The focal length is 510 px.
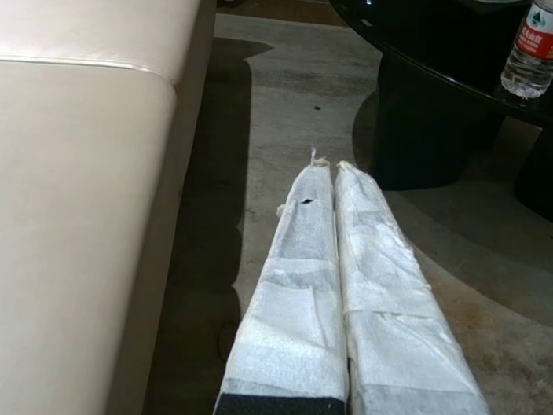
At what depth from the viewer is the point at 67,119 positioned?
0.548m

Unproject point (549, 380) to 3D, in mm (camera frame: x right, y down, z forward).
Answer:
(477, 303, 876)

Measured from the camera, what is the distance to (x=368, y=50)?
68.84 inches

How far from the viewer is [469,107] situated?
1040 millimetres

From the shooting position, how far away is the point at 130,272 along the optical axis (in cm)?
42.4

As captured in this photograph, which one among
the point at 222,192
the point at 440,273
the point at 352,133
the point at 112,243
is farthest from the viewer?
the point at 352,133

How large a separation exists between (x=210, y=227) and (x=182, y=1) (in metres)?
0.441

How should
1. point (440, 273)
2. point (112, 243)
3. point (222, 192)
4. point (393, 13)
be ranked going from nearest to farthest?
point (112, 243), point (393, 13), point (440, 273), point (222, 192)

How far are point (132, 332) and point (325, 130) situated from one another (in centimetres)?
100.5

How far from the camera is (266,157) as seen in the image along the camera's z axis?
124.9cm

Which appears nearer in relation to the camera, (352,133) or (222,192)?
(222,192)

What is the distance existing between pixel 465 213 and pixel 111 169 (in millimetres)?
907

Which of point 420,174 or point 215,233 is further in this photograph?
point 420,174

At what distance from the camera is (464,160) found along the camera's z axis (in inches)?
46.64

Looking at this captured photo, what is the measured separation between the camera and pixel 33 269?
0.394 m

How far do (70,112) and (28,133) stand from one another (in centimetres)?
5.5

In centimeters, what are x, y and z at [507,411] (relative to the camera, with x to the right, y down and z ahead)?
(37.9, 33.5, 82.5)

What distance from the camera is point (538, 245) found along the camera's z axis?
1.122m

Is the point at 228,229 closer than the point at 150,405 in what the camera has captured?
No

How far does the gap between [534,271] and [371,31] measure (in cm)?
62.8

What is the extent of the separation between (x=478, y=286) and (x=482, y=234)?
0.160m

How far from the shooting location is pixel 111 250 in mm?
427

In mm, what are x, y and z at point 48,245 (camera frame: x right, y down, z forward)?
(-186, 31, 415)
